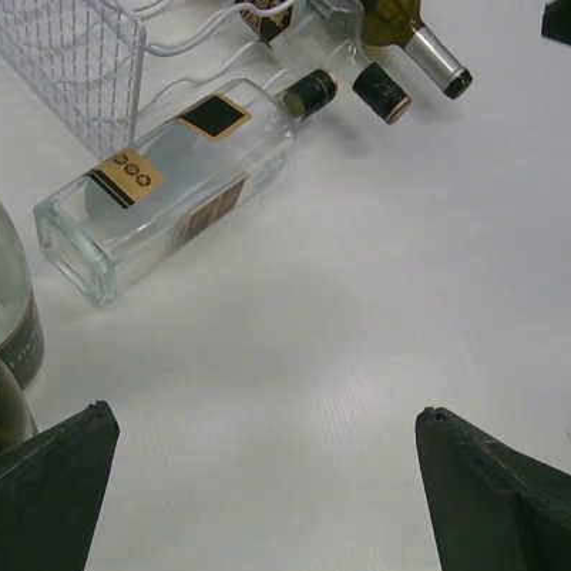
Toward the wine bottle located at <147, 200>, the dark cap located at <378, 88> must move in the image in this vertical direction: down.
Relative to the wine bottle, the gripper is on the right.
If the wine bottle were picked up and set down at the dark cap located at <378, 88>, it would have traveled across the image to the right.
